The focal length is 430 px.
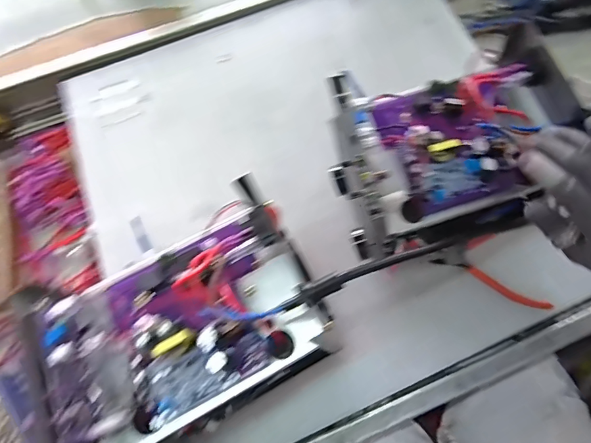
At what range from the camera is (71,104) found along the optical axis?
687 mm

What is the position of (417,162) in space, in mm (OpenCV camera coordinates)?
(116, -55, 393)

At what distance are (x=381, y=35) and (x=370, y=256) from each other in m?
0.41

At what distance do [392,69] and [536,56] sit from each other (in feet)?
1.03

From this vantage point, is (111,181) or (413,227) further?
(111,181)

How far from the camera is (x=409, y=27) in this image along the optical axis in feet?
2.15

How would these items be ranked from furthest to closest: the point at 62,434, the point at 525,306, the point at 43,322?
1. the point at 525,306
2. the point at 43,322
3. the point at 62,434

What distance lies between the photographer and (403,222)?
406mm

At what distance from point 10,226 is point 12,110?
180mm

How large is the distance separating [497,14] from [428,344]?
56.2cm

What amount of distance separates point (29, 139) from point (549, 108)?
0.73 m

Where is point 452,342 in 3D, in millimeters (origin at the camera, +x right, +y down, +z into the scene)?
(188, 143, 497)

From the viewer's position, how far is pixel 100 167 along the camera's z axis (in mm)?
626

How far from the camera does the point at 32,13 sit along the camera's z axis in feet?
2.38

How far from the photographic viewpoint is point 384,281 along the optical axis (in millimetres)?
512

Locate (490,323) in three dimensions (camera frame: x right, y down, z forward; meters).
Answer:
(0.232, 0.120, 0.488)

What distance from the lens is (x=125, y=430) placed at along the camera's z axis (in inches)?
15.58

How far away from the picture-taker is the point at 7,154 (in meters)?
0.75

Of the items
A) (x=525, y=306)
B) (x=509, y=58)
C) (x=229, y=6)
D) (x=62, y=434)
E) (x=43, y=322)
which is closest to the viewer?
(x=62, y=434)

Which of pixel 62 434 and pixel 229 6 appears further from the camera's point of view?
pixel 229 6

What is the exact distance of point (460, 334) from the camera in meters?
0.50

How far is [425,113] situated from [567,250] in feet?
0.62
